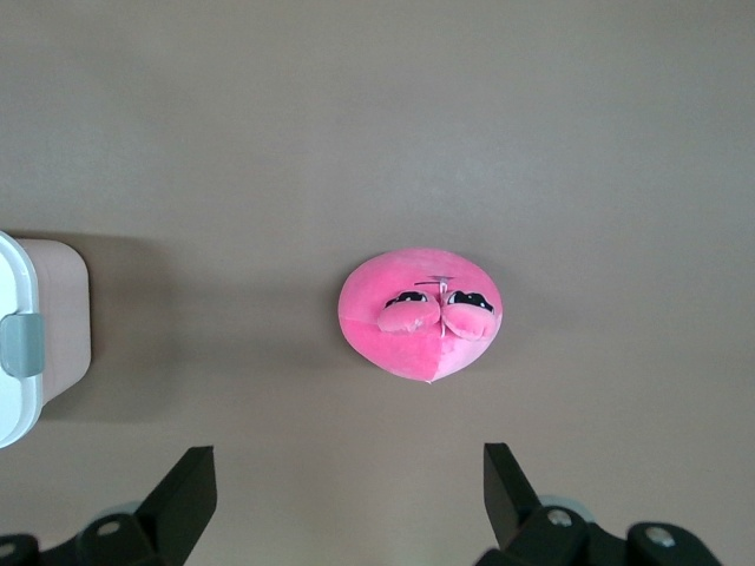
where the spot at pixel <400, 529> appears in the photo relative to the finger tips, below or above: below
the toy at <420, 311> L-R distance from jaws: right: 5.0 centimetres
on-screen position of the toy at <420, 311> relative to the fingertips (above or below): above
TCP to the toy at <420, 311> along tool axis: 25.4 centimetres
